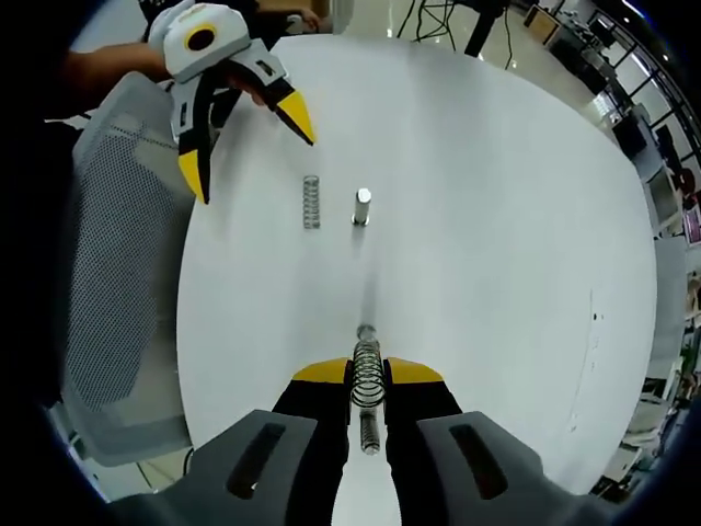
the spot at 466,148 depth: 24.2 cm
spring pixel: 369,378
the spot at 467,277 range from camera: 21.3 cm
